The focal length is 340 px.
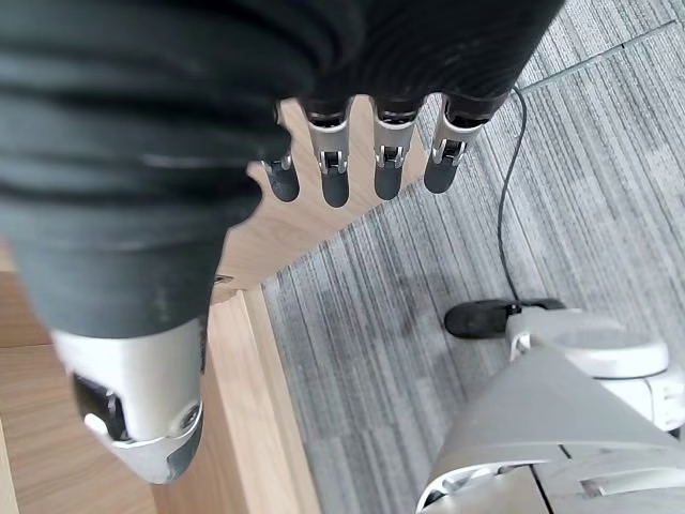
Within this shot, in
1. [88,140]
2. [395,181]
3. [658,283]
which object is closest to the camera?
[88,140]

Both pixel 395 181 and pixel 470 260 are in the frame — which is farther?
pixel 470 260

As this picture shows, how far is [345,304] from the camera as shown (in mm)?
676

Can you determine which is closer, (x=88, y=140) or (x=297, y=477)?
(x=88, y=140)

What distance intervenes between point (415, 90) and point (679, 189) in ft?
2.150

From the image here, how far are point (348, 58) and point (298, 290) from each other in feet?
2.177

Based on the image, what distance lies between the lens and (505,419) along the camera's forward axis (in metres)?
0.179

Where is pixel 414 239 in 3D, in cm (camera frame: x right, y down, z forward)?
(16.7, -6.2, 63.1)

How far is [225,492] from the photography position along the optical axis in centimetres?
67.0

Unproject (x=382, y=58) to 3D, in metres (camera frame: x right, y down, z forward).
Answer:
(0.011, -0.041, 0.065)

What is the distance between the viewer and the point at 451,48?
6.3cm

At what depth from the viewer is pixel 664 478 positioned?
0.387 feet

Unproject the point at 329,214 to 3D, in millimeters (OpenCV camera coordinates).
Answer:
(6, -95, 554)

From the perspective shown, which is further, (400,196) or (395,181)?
(400,196)

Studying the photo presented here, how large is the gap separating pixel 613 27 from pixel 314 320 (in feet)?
2.337

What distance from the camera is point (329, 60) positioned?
2.34 inches

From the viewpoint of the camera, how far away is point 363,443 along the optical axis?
25.47 inches

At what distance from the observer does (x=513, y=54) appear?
0.218 feet

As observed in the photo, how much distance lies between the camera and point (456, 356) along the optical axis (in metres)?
0.594

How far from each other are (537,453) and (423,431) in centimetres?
51.2

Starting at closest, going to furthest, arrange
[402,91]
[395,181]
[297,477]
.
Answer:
[402,91], [395,181], [297,477]

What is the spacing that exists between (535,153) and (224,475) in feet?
2.699

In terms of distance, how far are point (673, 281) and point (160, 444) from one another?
0.687 metres
